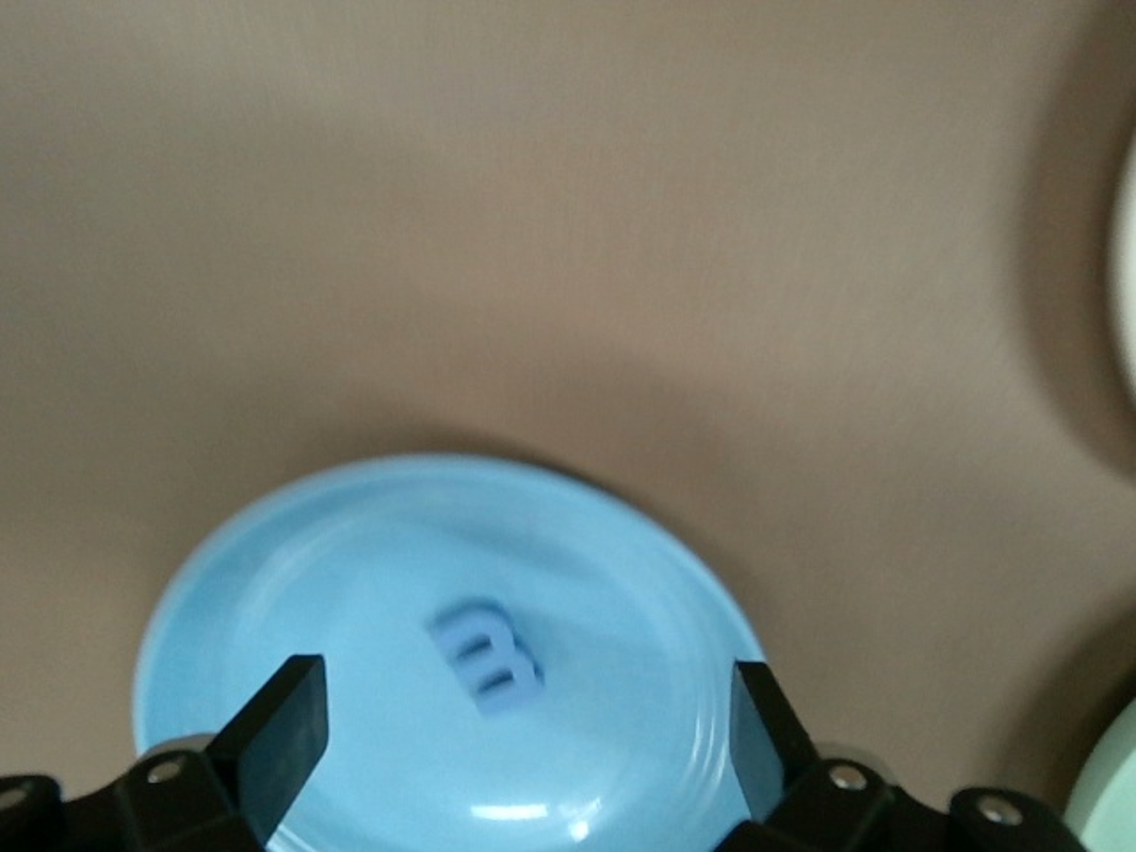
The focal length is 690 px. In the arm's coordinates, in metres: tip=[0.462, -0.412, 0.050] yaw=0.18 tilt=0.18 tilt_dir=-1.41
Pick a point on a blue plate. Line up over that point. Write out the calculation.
Blue plate: at (529, 648)
Where the gripper would land: (539, 596)
Gap right in the image ≈ -0.004 m
Gap up in the image ≈ -0.018 m
Image right, in the arm's axes = (cos(yaw), sin(yaw)) = (cos(0.18), sin(0.18)) = (0.984, 0.179)
Image up, in the arm's axes = (-sin(yaw), cos(yaw)) = (-0.179, 0.984)
Move = gap right × image right + gap up × image up = -0.004 × (0.984, 0.179) + (-0.018) × (-0.179, 0.984) = (-0.001, -0.018) m
Goal = tip + move = (0.462, -0.412) + (-0.001, -0.018) = (0.461, -0.430) m
Length of the move = √((-0.001)² + (-0.018)²) = 0.018 m
Lined up before moving (within 0.02 m)? 0.018 < 0.02, so yes
